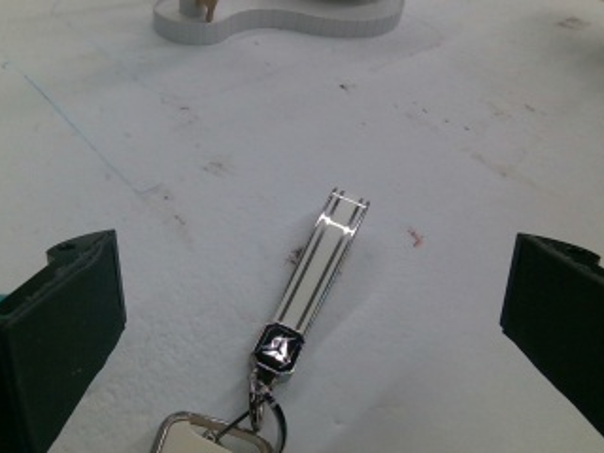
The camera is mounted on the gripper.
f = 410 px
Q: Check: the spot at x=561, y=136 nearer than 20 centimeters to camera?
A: No.
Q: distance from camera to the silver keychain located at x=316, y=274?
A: Around 17.2 centimeters.
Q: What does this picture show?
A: A keychain with a pale strap and silver metal parts lies on a white surface between two dark gripper jaws.
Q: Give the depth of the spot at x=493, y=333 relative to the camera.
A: 18.1 centimeters.
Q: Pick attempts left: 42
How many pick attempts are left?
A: 42 pick attempts
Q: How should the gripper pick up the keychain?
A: Pinch the strap across its narrow sides.
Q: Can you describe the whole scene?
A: A strap-style keychain with shiny metal fittings rests on a scuffed white surface, with its ring end toward the bottom of the view. Dark gripper jaws show at the left and right edges. Part of a pale object with a curved base is visible at the top.
